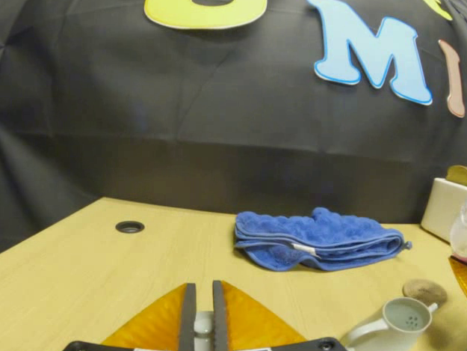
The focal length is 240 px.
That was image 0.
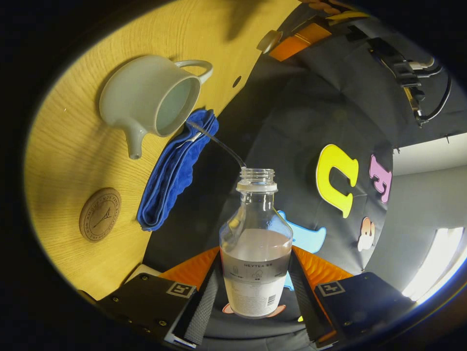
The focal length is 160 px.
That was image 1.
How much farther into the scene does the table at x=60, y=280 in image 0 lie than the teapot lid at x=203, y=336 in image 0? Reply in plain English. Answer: 14.2 cm.
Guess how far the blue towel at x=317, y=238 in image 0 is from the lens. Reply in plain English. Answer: About 41.4 cm from the camera.
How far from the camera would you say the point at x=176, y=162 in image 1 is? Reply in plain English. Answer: 30.3 cm.
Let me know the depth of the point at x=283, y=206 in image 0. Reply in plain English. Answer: Roughly 56.4 cm from the viewpoint.
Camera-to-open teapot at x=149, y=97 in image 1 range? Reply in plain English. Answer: Its depth is about 8.2 cm.
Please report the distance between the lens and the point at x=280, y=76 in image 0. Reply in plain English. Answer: Looks like 49.9 cm.
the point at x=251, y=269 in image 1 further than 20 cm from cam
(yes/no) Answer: no
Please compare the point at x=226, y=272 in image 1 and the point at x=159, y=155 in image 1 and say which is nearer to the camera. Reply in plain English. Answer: The point at x=226, y=272 in image 1 is closer to the camera.
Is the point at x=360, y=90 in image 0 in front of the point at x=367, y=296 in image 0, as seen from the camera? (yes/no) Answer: no
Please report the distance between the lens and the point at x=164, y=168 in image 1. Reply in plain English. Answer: 30.1 cm or so.
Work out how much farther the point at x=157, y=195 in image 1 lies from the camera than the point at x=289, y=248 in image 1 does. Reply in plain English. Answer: 18.9 cm.
